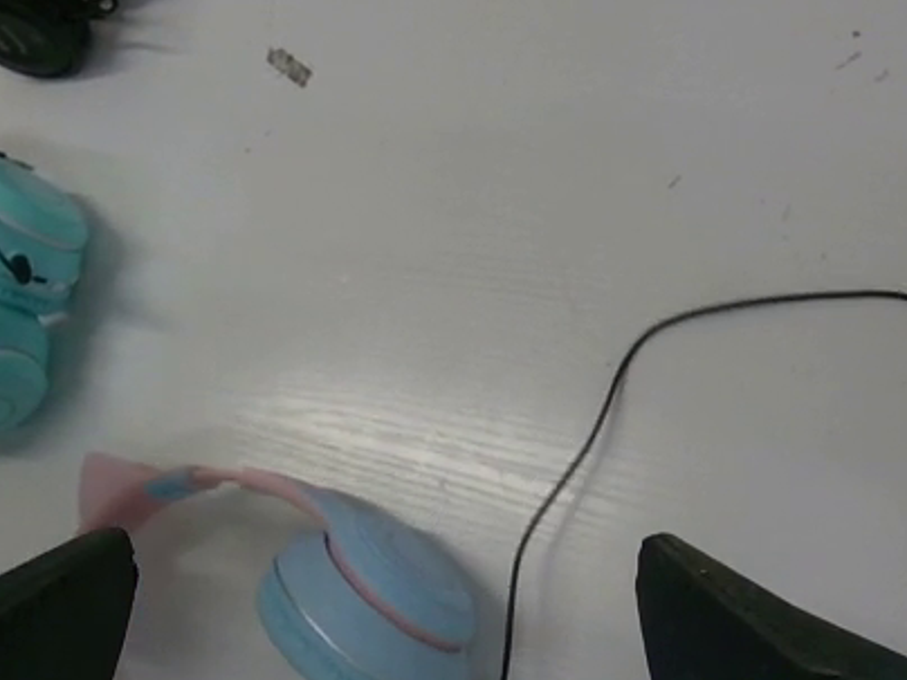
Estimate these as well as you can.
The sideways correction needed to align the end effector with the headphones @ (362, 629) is 1.4 centimeters to the left.
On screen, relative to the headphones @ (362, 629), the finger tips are higher.
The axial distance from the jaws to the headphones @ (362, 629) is 7.1 centimeters.
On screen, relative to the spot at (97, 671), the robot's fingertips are higher.
